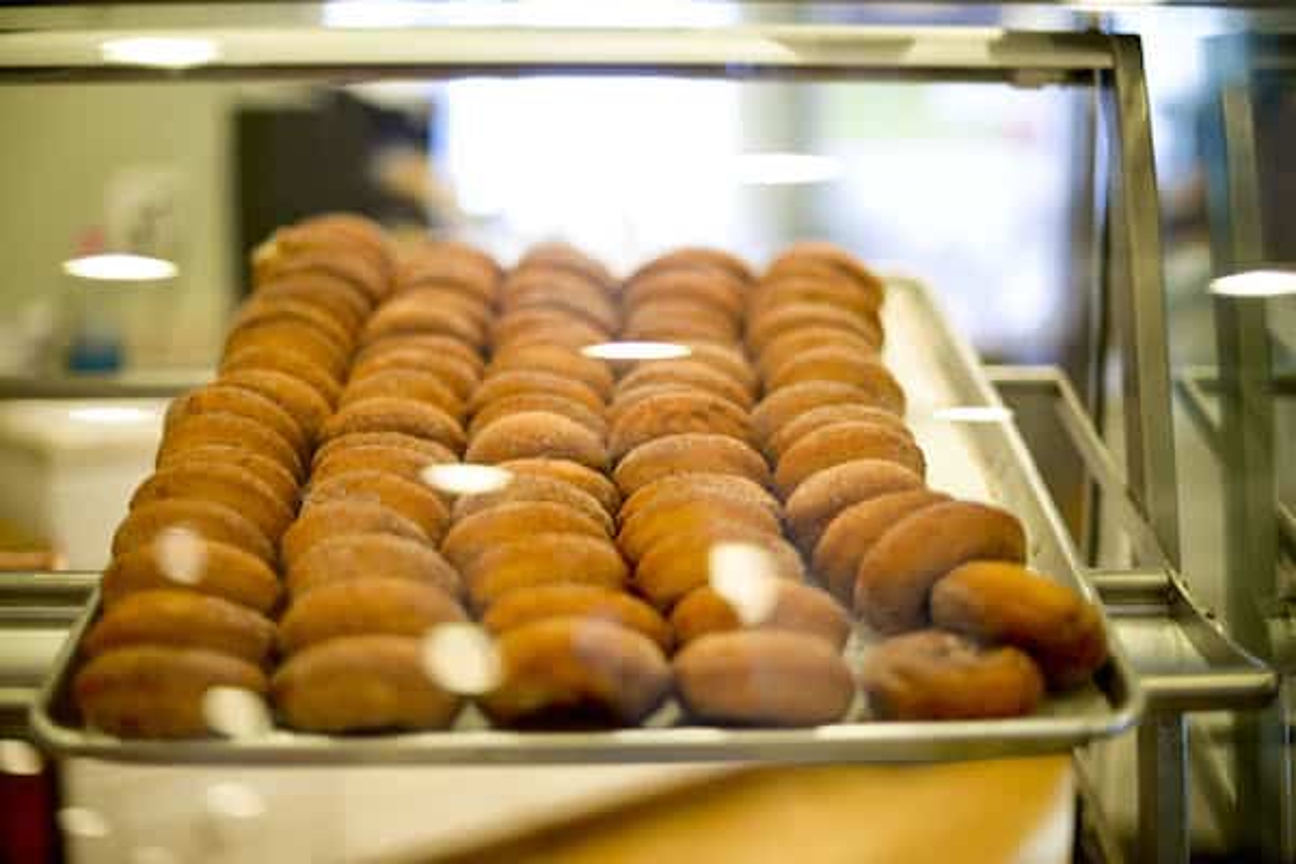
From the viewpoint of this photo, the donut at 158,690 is 100.3 centimetres away.
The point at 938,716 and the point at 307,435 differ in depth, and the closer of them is the point at 938,716.
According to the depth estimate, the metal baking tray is 99.1 centimetres from the camera.
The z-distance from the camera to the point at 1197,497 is 123.8 centimetres.
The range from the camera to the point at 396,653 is 101.0 centimetres.
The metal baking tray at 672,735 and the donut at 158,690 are 22.2 centimetres apart.
